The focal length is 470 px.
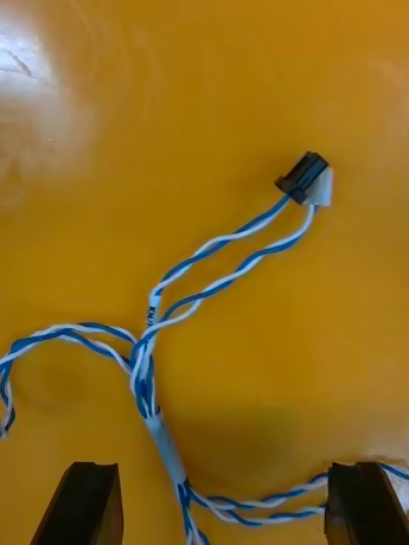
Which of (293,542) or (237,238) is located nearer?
(237,238)

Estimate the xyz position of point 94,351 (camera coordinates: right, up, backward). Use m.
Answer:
(-0.027, -0.019, -0.119)

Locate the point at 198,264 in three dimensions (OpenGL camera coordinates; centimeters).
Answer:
(-0.1, 0.2, -10.9)

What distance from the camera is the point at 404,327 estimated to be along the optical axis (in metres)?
0.11

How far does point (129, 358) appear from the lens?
118mm

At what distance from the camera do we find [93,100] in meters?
0.10

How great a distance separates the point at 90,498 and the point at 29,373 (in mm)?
40

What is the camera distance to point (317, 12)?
95 mm

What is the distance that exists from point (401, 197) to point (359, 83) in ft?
0.09

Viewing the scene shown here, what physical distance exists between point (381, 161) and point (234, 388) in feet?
0.21

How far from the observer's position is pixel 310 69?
9.8 centimetres

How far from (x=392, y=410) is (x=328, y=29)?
0.09 meters

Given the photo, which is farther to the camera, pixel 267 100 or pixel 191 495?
pixel 191 495

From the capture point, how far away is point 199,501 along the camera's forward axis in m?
0.13

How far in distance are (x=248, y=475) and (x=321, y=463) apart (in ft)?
0.07

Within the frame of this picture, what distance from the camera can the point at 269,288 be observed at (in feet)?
0.37

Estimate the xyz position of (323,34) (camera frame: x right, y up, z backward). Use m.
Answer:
(0.025, 0.051, -0.096)

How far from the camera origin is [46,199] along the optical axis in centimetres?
10.9

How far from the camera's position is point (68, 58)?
0.327 ft

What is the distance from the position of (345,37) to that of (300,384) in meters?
0.08

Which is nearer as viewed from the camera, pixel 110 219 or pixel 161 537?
pixel 110 219
